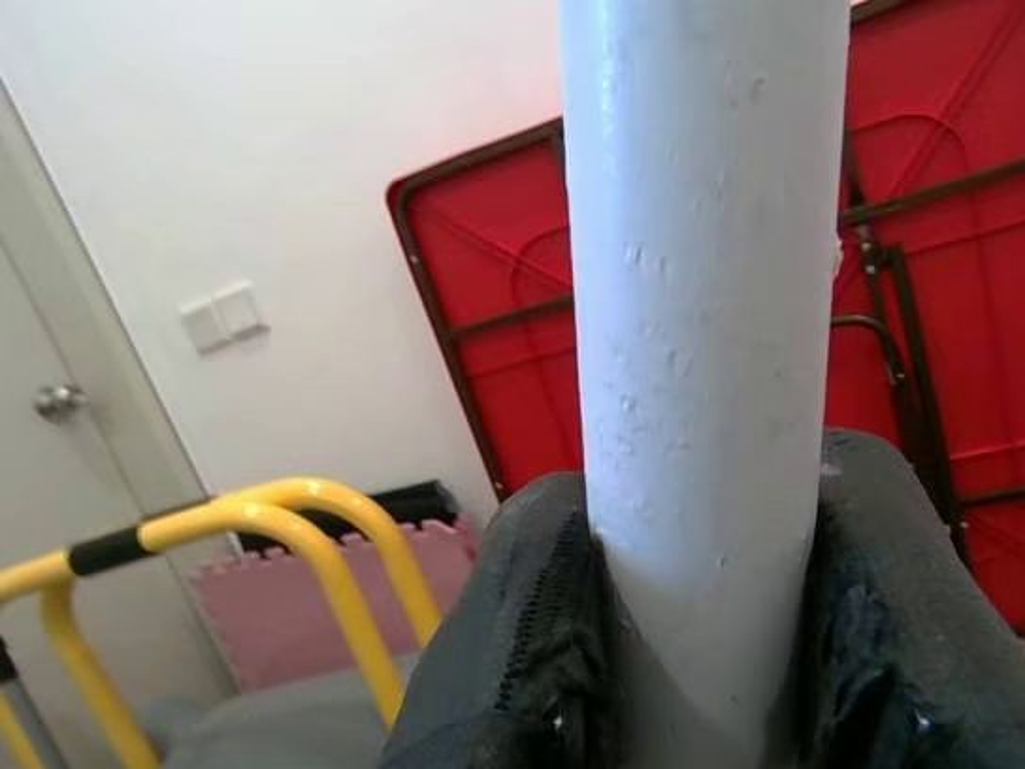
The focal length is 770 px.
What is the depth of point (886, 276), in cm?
93.2
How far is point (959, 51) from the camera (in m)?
0.851
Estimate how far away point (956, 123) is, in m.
0.873
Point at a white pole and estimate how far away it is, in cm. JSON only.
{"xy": [701, 102], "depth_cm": 5.7}
